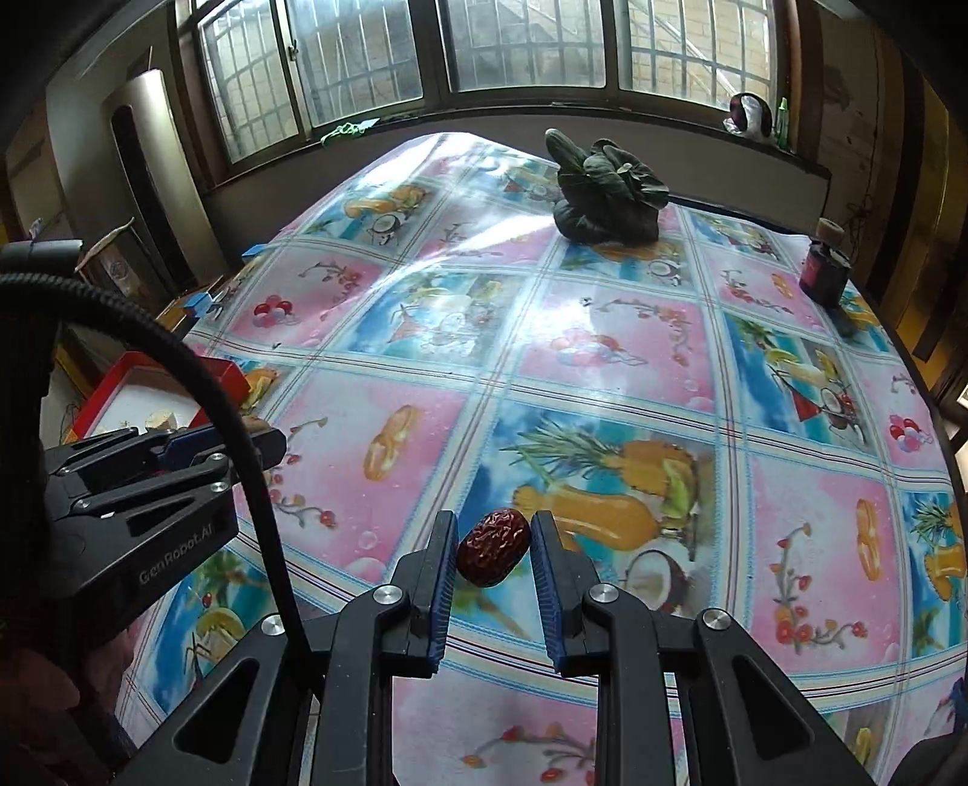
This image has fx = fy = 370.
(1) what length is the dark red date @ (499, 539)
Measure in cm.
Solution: 2.7 cm
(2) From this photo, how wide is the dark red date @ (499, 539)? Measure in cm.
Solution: 1.8 cm
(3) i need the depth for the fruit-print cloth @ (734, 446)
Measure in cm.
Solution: 18.3 cm
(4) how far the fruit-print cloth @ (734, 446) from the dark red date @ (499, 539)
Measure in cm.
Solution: 15.8 cm
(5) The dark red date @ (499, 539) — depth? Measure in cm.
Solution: 11.3 cm
